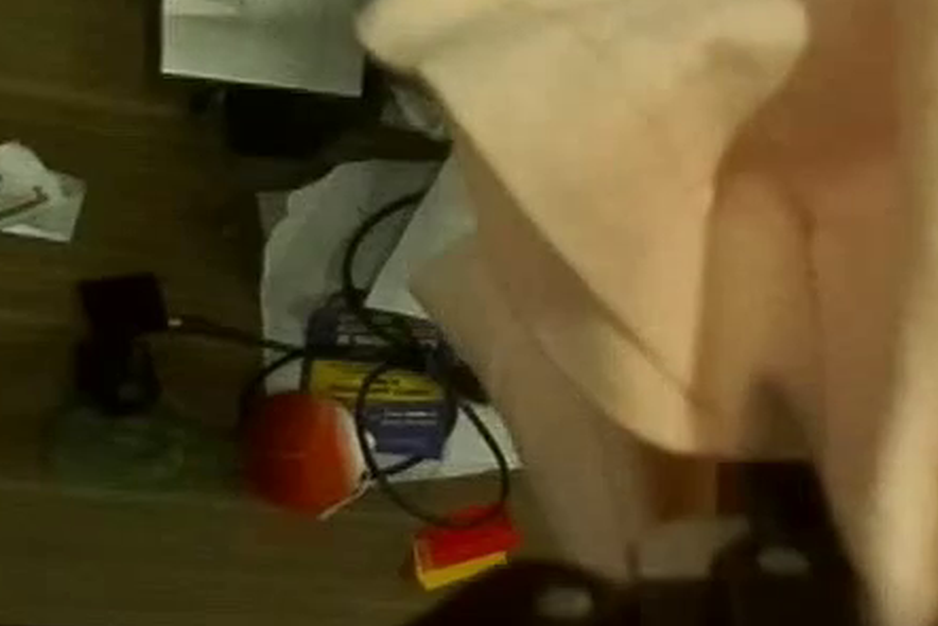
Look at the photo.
Is the red ball too wide for the jaws at an opening of 0.05 m? (yes/no) Answer: Yes
Should the red ball go left or right if it is to be horizontally centred in this photo? Answer: right
